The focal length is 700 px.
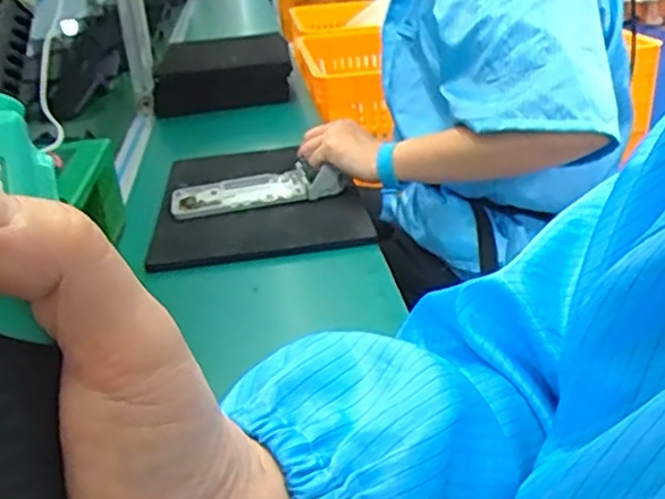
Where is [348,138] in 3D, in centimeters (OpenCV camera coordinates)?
(1.9, -13.0, 82.6)

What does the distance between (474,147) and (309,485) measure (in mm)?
580

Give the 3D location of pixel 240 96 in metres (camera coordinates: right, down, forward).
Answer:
(-0.168, -0.277, 1.276)

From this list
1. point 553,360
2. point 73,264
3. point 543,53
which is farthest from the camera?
point 543,53

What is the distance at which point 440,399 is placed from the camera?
22.7 centimetres

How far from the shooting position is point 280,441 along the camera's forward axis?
0.687 feet

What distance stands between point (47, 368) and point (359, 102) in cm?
118.1

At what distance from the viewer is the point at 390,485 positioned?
0.674ft

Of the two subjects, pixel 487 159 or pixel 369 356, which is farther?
pixel 487 159

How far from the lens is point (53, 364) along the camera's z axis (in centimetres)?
16.2

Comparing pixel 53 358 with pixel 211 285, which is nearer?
pixel 53 358

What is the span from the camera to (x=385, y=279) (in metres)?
0.693

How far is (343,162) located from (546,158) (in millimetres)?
231

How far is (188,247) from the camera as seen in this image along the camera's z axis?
76.8cm

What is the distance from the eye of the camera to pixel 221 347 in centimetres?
73.4

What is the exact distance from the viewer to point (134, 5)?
1.440 metres

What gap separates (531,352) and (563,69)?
0.489 metres

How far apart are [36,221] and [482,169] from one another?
2.149 feet

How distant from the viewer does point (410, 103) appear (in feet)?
2.944

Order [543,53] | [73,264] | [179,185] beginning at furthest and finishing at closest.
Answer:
[179,185]
[543,53]
[73,264]

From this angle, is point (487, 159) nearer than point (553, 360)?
No

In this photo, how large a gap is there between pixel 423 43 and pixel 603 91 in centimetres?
23.5

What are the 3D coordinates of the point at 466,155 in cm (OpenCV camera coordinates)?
(14.1, -9.8, 74.0)
